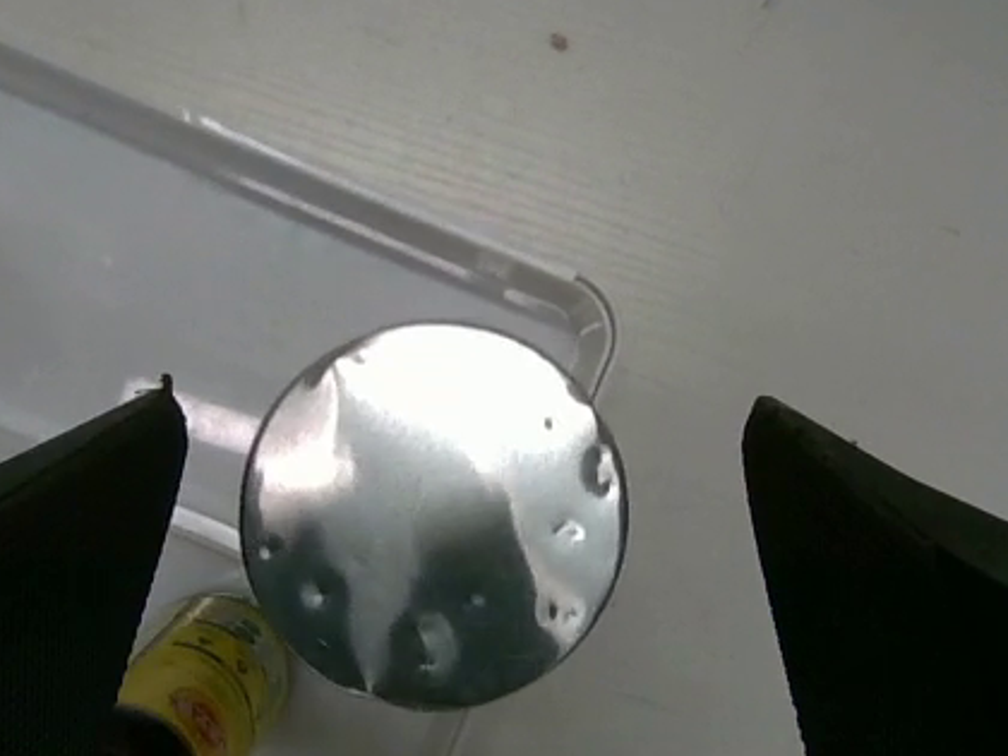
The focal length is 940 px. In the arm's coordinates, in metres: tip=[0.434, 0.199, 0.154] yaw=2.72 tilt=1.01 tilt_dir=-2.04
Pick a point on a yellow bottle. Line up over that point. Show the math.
Yellow bottle: pixel (200, 673)
Where the gripper would land: (460, 418)
Error right in the image ≈ -0.054 m
Error up in the image ≈ -0.056 m
Image right, in the arm's axes = (cos(yaw), sin(yaw)) = (cos(2.72), sin(2.72)) = (-0.912, 0.409)
Image up, in the arm's axes = (-sin(yaw), cos(yaw)) = (-0.409, -0.912)
Move = error right * image right + error up * image up = -0.054 * (-0.912, 0.409) + (-0.056) * (-0.409, -0.912) = (0.072, 0.029) m
Goal = tip + move = (0.434, 0.199) + (0.072, 0.029) = (0.506, 0.228) m
Length of the move = sqrt(0.072^2 + 0.029^2) = 0.078 m
Lined up to begin with (within 0.02 m)? 0.078 >= 0.02, so no
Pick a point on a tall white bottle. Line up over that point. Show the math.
Tall white bottle: pixel (435, 512)
Where the gripper would land: (460, 418)
Error right in the image ≈ -0.004 m
Error up in the image ≈ -0.014 m
Image right, in the arm's axes = (cos(yaw), sin(yaw)) = (cos(2.72), sin(2.72)) = (-0.912, 0.409)
Image up, in the arm's axes = (-sin(yaw), cos(yaw)) = (-0.409, -0.912)
Move = error right * image right + error up * image up = -0.004 * (-0.912, 0.409) + (-0.014) * (-0.409, -0.912) = (0.009, 0.011) m
Goal = tip + move = (0.434, 0.199) + (0.009, 0.011) = (0.443, 0.210) m
Length of the move = sqrt(0.009^2 + 0.011^2) = 0.014 m
Lined up to begin with (within 0.02 m)? 0.014 < 0.02, so yes
